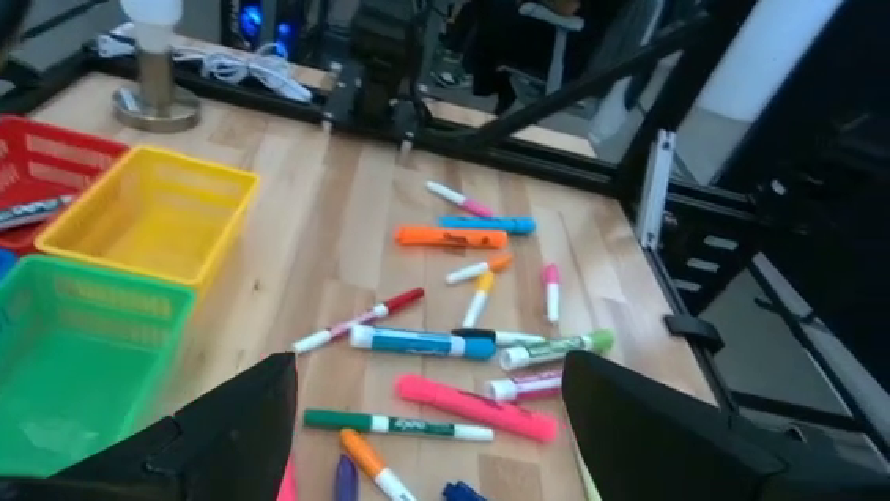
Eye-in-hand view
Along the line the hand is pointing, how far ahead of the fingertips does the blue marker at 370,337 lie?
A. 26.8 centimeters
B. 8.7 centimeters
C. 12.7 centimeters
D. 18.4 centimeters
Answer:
A
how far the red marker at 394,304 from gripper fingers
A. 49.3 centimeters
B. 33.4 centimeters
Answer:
B
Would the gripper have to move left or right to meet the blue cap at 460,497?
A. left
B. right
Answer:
B
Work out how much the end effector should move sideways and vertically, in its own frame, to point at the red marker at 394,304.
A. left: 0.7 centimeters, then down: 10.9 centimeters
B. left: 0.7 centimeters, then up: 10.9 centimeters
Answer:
A
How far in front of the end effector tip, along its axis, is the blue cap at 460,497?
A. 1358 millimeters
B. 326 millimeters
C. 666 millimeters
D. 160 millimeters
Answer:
D
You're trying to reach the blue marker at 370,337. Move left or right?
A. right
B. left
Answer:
B
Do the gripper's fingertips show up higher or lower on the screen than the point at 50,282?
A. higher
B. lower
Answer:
B
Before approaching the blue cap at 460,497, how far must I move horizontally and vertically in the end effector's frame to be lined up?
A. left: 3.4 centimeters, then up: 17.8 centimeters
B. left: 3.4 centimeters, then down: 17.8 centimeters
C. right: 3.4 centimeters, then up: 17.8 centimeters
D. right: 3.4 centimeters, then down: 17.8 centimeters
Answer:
D
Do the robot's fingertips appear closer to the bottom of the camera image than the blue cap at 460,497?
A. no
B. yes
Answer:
A
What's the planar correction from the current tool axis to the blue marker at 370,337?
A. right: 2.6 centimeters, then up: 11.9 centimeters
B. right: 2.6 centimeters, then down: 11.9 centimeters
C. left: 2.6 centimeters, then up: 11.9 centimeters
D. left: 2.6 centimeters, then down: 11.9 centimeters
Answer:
D
